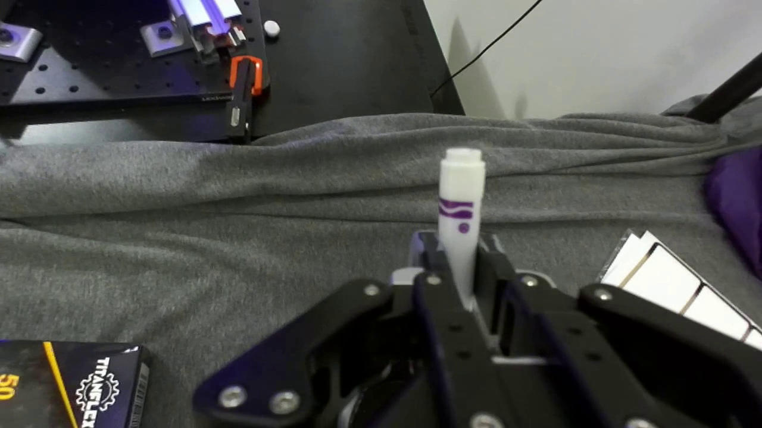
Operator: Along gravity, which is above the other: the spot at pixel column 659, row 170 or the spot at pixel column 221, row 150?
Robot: The spot at pixel column 221, row 150.
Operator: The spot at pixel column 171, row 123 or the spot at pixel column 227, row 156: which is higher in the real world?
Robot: The spot at pixel column 227, row 156.
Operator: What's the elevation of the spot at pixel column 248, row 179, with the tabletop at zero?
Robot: 2.6 cm.
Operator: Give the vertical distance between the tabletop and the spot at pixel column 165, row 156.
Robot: 2.8 cm.
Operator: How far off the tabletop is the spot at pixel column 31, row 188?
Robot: 2.9 cm.
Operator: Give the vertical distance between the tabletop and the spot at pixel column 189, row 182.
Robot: 3.1 cm.
